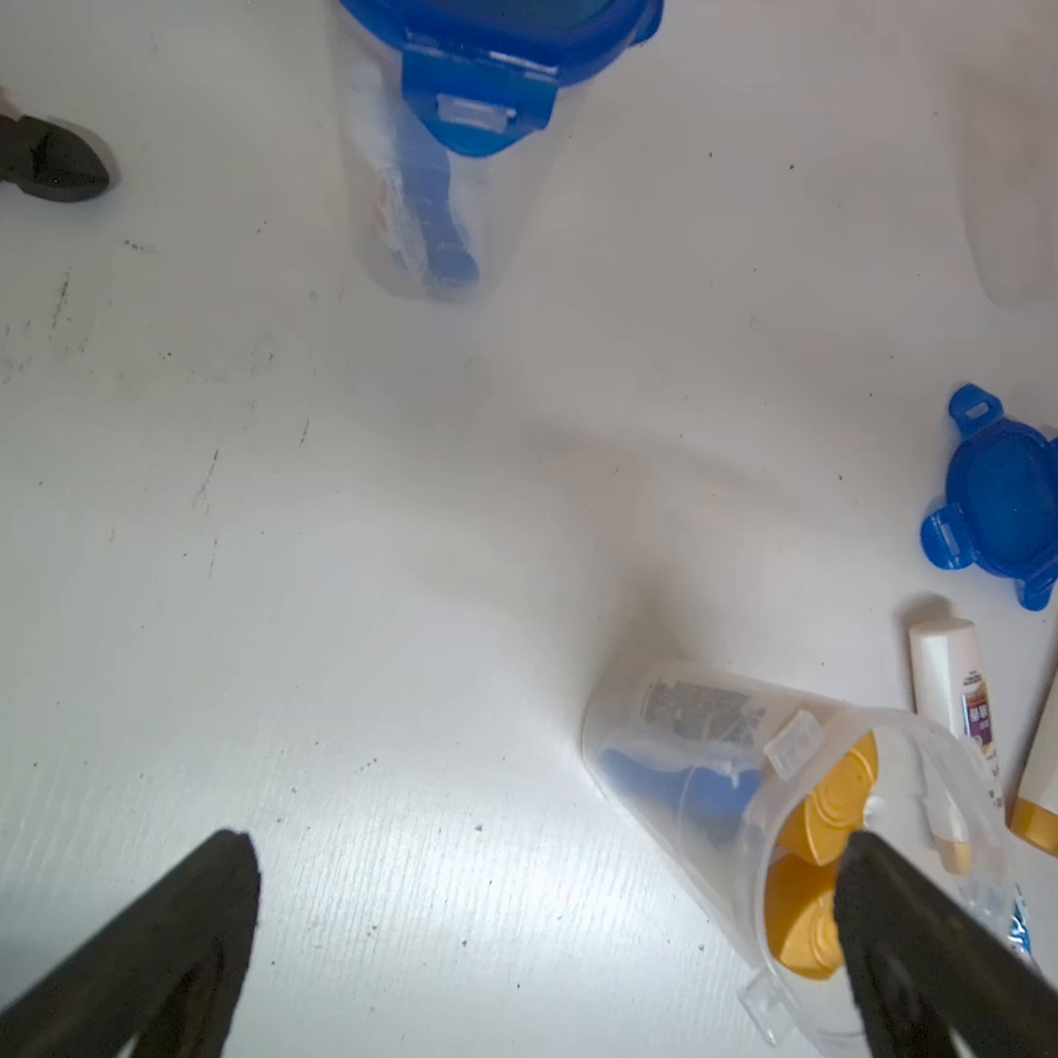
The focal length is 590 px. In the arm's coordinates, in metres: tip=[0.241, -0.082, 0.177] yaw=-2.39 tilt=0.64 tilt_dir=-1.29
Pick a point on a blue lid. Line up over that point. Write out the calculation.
Blue lid: pixel (1017, 475)
Spot straight below the gripper: (422, 693)
Gap right in the picture ~ 0.333 m
Gap up in the picture ~ 0.100 m
Picture right, in the arm's axes = (cos(yaw), sin(yaw)) = (cos(-2.39), sin(-2.39)) = (-0.731, -0.683)
Picture up, in the arm's axes = (-sin(yaw), cos(yaw)) = (0.683, -0.731)
Move = gap right * picture right + gap up * picture up = 0.333 * (-0.731, -0.683) + 0.100 * (0.683, -0.731) = (-0.175, -0.301) m
New position = tip + move = (0.241, -0.082) + (-0.175, -0.301) = (0.066, -0.383) m
Distance to move = sqrt((-0.175)**2 + (-0.301)**2) = 0.348 m
Lined up before the move (within 0.02 m)? 0.348 >= 0.02, so no
